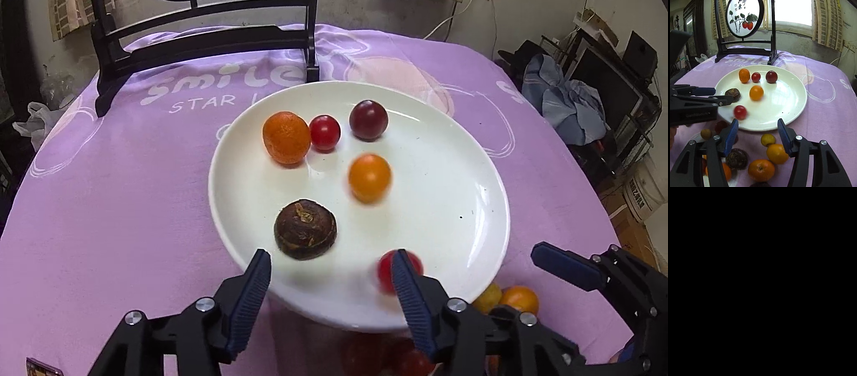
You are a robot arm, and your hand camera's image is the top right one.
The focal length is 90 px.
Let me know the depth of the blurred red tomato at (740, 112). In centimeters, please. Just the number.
18
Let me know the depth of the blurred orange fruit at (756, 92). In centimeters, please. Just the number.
22
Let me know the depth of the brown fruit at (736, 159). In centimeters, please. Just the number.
11
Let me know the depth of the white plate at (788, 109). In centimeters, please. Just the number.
21
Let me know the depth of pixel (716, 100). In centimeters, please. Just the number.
12
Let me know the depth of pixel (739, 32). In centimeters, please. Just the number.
39
